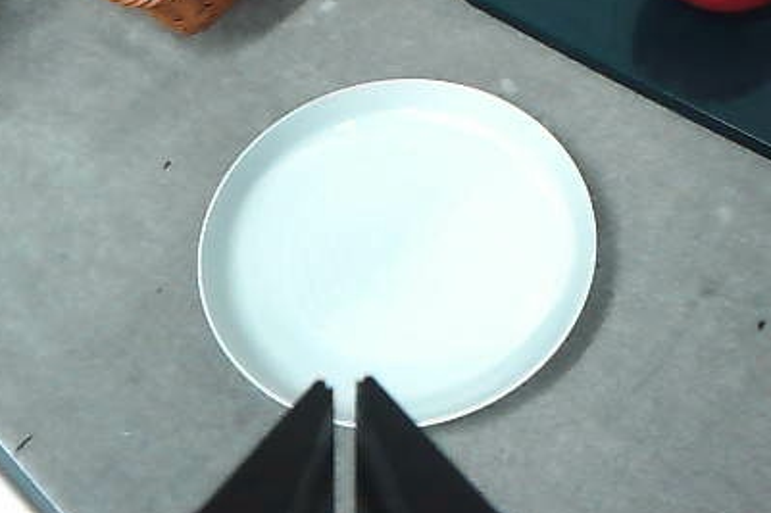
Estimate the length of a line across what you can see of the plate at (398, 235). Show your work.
Actual size ≈ 18.5 cm
Edges: (198, 251), (595, 251)
Size in the image = 595 - 198 = 397 px
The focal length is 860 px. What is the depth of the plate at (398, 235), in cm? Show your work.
Depth = focal length × actual size / size in the image = 860 × 18.5 / 397 = 40.1 cm
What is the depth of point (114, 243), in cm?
45.2
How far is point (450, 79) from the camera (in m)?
0.469
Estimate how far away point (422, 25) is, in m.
0.493
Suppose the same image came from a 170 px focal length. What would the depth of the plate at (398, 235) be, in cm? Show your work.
Depth = focal length × actual size / size in the image = 170 × 18.5 / 397 = 7.9 cm
